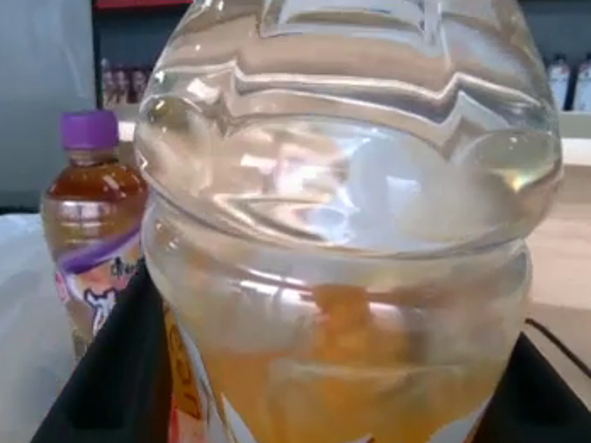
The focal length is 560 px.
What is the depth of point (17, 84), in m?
0.528
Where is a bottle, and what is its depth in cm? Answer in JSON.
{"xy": [97, 194], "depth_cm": 29.0}
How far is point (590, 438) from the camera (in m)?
0.079
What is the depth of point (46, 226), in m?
0.298
